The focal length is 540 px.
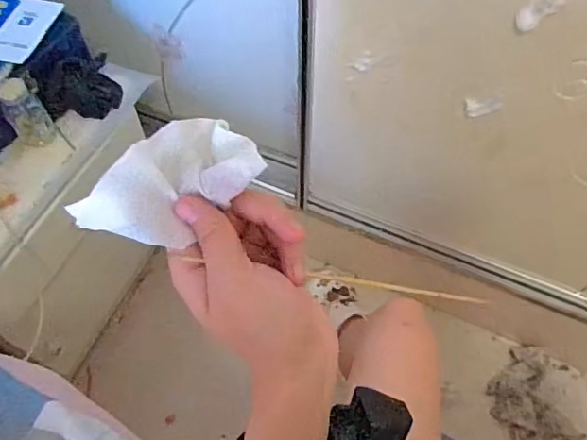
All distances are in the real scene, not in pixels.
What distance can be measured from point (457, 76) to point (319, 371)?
0.558 m

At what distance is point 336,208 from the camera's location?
0.981 metres

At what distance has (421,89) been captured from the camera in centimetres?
75.2

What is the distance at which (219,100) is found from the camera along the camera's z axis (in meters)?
0.961

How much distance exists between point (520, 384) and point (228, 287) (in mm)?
970

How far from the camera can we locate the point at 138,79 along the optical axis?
0.871 metres

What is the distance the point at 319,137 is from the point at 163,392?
576mm

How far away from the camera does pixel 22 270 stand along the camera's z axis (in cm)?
73.5

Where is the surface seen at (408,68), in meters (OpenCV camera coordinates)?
(0.149, -0.200, 0.728)

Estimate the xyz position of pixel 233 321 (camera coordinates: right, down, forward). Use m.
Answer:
(-0.029, 0.047, 0.251)

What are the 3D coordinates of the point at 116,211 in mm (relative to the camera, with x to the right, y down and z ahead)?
(-86, -4, 258)

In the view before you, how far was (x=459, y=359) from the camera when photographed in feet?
3.607

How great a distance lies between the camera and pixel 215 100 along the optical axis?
3.183 ft

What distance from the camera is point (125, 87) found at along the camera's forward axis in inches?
33.02

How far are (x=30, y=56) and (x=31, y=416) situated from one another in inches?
19.77

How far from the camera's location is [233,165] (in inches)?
10.47
